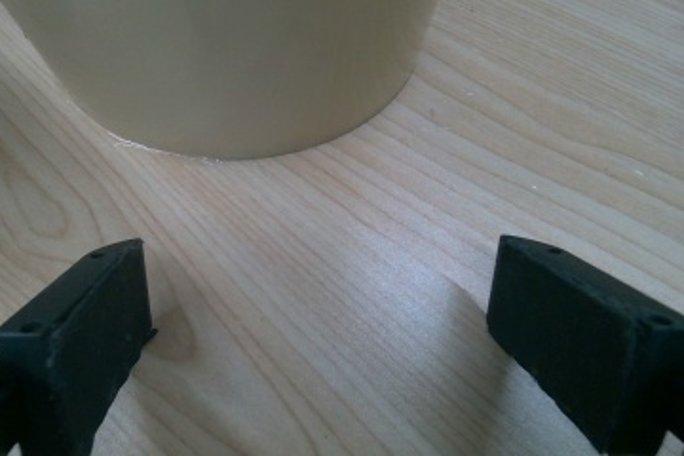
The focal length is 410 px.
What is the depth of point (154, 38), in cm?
8.7
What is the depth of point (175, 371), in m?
0.095
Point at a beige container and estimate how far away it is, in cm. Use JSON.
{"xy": [209, 78], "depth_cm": 9.6}
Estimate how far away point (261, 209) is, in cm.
11.5
